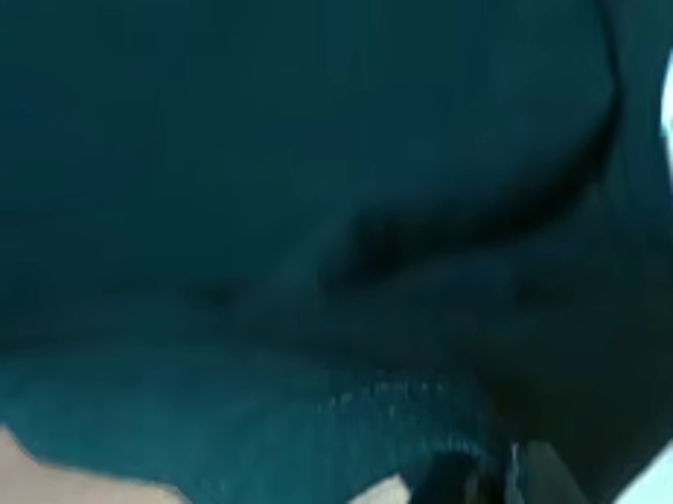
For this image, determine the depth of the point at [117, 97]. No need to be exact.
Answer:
around 51 cm
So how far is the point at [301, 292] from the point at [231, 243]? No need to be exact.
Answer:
around 5 cm
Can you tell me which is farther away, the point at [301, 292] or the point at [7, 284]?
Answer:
the point at [7, 284]
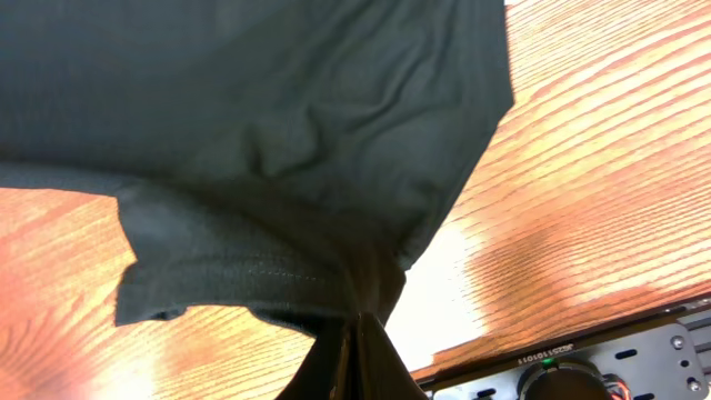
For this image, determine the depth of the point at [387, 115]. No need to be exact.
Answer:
around 29 cm
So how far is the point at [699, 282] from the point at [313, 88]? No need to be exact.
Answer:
around 35 cm
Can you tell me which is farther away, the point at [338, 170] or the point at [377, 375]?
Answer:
the point at [338, 170]
